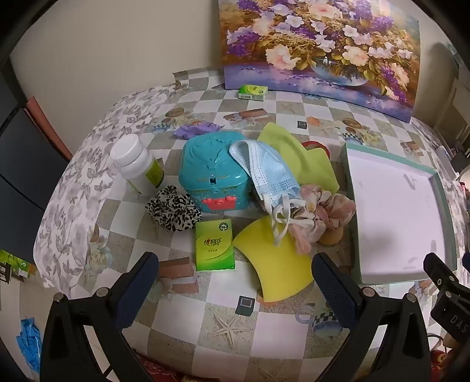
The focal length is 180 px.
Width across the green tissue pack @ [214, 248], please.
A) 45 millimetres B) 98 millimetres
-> A
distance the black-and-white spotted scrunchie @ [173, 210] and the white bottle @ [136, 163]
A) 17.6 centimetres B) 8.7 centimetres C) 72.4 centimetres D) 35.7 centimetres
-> B
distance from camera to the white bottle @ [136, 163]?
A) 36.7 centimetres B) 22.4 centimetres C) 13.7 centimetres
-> B
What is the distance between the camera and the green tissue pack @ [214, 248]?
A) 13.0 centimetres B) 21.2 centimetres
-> B
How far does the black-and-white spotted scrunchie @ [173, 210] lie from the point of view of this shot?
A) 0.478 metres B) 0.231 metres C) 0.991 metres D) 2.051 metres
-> B
